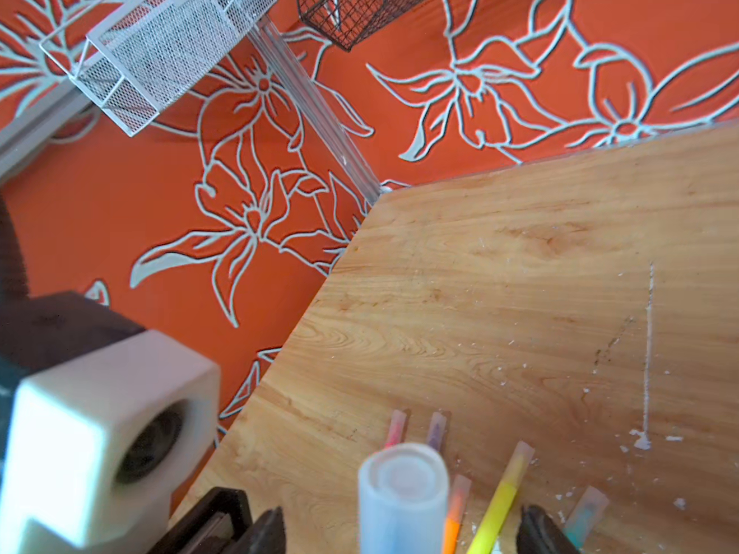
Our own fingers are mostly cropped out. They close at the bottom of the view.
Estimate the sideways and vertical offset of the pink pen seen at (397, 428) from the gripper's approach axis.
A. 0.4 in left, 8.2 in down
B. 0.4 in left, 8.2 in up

A.

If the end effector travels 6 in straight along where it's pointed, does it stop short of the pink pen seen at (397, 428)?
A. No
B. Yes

B.

